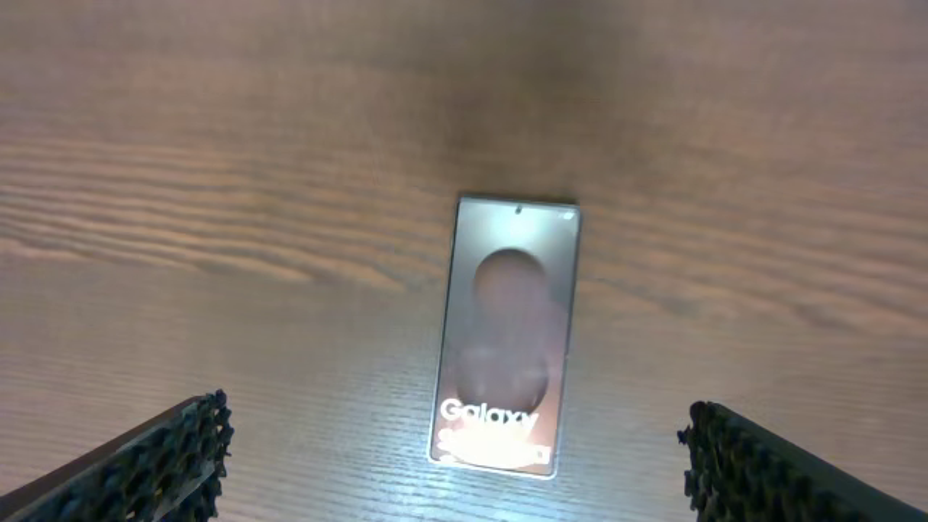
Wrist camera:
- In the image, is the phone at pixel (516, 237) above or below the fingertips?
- Above
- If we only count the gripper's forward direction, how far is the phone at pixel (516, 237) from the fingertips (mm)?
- Roughly 194 mm
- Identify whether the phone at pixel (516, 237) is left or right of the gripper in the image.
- Right
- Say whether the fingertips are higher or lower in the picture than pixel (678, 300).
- Lower
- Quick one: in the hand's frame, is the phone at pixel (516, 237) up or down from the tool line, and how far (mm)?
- 41 mm down
